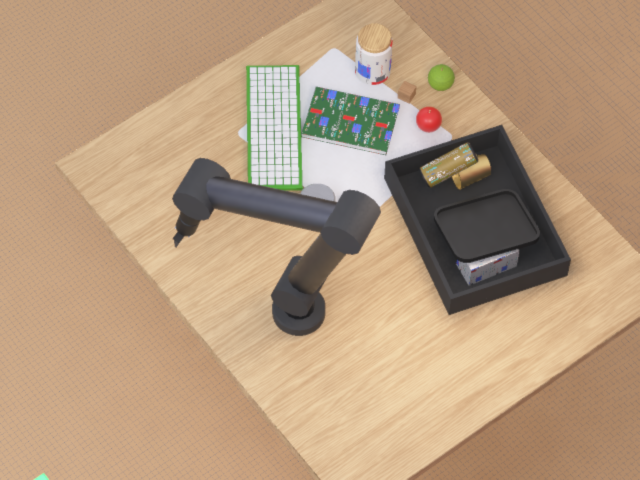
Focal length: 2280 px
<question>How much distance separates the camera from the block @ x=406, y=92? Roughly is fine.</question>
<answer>About 5.5 m</answer>
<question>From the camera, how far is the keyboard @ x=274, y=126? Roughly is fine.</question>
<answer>About 5.5 m</answer>
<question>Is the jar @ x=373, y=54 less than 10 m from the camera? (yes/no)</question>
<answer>Yes</answer>
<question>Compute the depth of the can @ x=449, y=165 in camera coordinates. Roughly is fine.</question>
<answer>About 5.3 m</answer>
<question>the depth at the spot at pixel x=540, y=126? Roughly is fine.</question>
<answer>About 6.3 m</answer>
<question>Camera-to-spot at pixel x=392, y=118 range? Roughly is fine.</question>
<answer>About 5.5 m</answer>
